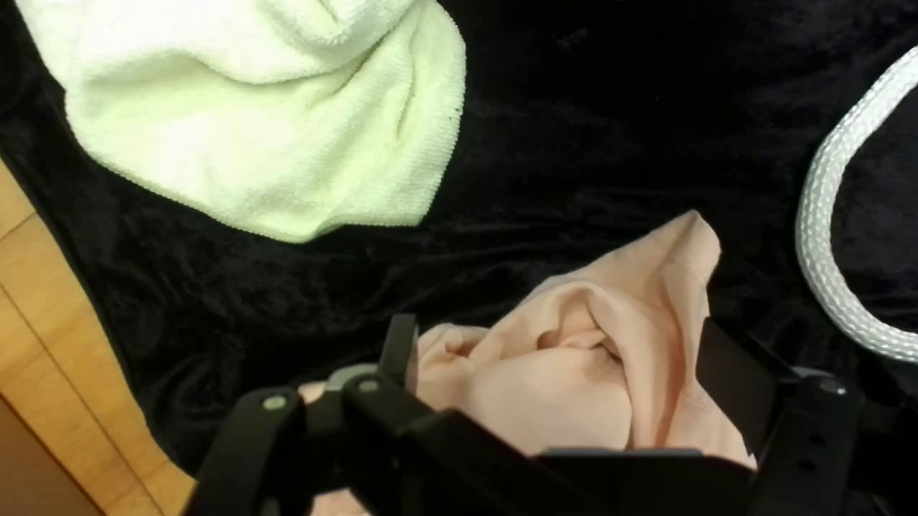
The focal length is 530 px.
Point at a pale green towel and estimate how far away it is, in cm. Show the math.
Pixel: (287, 137)
Opposite edges: (67, 121), (459, 121)
Size in the image = 459 - 67 = 392 px
Real size: about 18.7 cm
Distance from the camera = focal length * real size / size in the image = 530 * 18.7 / 392 = 25.3 cm
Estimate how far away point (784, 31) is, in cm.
24.9
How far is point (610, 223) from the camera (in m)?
0.254
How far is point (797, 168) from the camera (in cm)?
24.8
